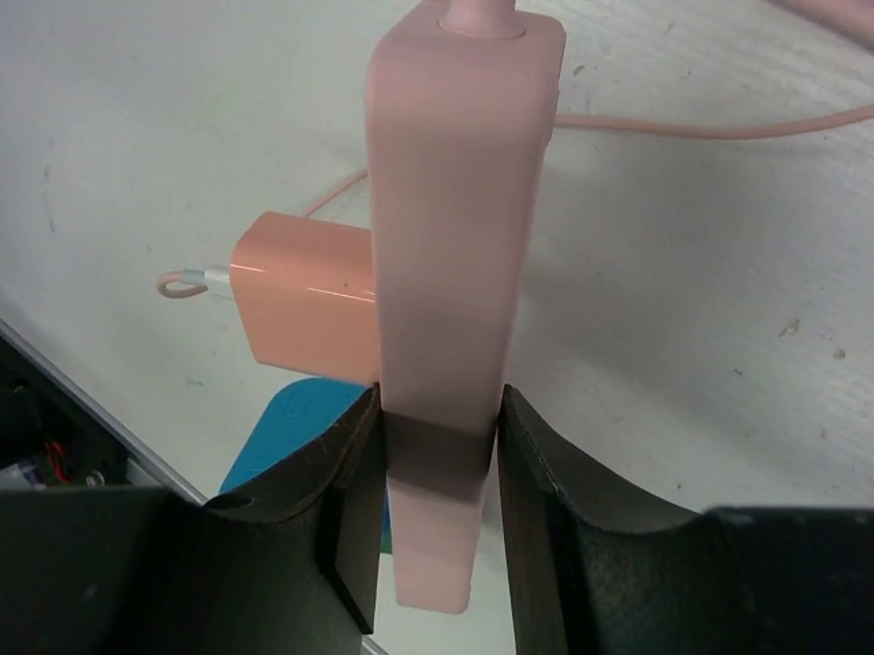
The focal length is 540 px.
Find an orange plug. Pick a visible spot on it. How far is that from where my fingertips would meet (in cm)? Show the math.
Where the fingertips would meet: pixel (442, 400), depth ≈ 14.9 cm
Orange plug: pixel (309, 307), depth ≈ 13.2 cm
Forward = object depth - fingertip depth = 13.2 - 14.9 = -1.7 cm
Right of the fingertips ≈ -3.3 cm
Down from the fingertips ≈ -2.5 cm
Straight-line distance = sqrt(forward^2 + right^2 + down^2) = sqrt((-1.7)^2 + (-3.3)^2 + (-2.5)^2) = 4.5 cm
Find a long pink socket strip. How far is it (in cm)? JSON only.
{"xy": [458, 232], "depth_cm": 8.7}
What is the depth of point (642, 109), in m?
0.159
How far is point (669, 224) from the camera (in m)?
0.166
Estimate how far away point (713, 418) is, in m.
0.178
